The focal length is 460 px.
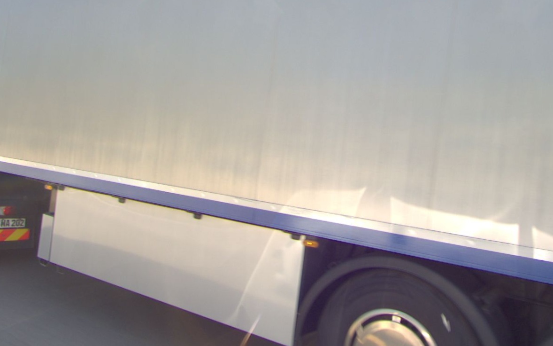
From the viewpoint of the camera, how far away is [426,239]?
2.37 meters

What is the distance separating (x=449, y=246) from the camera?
90.6 inches

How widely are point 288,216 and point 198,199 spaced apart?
81 centimetres

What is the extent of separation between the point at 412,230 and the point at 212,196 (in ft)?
4.94

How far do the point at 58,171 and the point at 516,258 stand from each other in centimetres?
397

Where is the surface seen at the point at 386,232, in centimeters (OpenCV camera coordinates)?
(62, 32, 255)

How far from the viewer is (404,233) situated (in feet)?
8.14

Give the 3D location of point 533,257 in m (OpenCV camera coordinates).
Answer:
(1.20, 0.38, 2.05)

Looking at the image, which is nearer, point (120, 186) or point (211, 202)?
point (211, 202)

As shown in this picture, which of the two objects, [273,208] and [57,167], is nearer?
[273,208]

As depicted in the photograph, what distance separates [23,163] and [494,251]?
14.8 ft

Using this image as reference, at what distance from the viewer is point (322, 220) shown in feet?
9.21

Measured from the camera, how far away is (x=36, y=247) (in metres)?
4.94

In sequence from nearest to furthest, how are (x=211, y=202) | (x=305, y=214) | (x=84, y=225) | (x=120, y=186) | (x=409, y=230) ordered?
(x=409, y=230) < (x=305, y=214) < (x=211, y=202) < (x=120, y=186) < (x=84, y=225)

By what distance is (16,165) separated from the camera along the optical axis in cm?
495

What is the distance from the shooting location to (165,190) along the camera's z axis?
3.65 metres

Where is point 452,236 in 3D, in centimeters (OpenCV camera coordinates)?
(90, 31, 228)

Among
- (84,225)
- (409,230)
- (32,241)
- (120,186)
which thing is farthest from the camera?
(84,225)

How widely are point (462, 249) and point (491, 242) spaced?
0.57ft

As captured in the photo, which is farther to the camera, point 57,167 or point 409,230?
point 57,167

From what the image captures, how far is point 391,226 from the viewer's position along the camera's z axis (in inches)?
99.2

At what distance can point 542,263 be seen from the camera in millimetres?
2072

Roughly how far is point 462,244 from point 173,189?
2.20 meters
